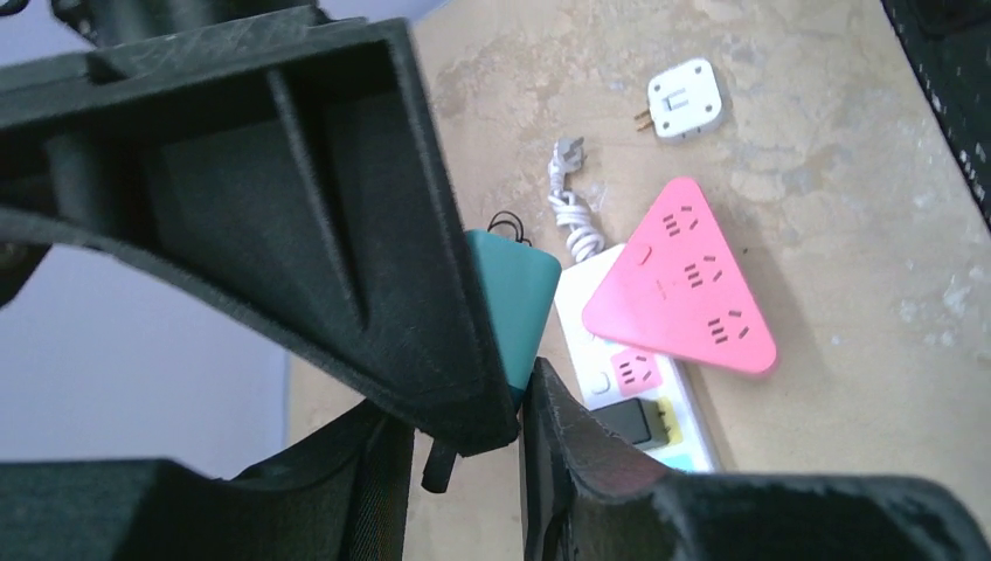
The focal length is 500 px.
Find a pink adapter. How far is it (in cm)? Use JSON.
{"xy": [672, 306], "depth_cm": 35.1}
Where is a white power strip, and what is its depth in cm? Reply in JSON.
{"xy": [679, 449], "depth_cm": 35.2}
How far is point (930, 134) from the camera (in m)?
0.341
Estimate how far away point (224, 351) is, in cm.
63.8
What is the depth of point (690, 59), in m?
0.454
